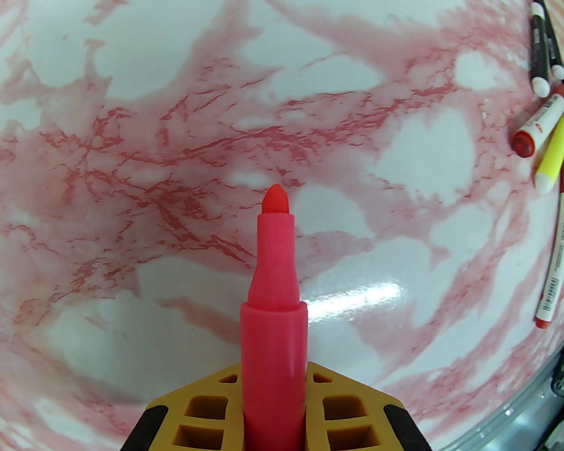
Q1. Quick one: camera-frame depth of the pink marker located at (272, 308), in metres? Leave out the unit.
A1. 0.058

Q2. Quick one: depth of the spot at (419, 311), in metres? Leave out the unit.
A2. 0.116

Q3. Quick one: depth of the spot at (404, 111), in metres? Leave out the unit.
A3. 0.102

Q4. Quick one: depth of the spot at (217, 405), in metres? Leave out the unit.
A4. 0.070

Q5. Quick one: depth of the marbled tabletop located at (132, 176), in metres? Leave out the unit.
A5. 0.086

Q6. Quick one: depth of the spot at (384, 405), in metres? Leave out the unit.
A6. 0.061

